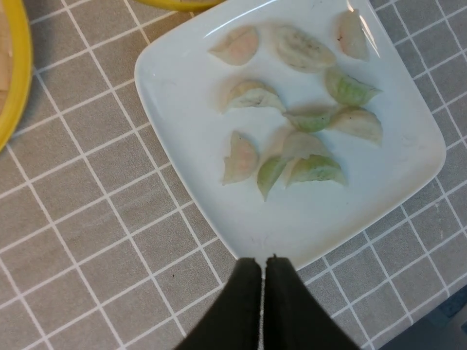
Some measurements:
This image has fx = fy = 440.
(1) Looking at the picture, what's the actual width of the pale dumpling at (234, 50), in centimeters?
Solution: About 4 centimeters.
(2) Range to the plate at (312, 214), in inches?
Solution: Close to 16 inches.
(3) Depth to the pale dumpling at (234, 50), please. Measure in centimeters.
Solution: It's 39 centimeters away.
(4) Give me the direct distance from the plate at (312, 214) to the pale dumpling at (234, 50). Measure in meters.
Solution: Straight line: 0.16 meters.
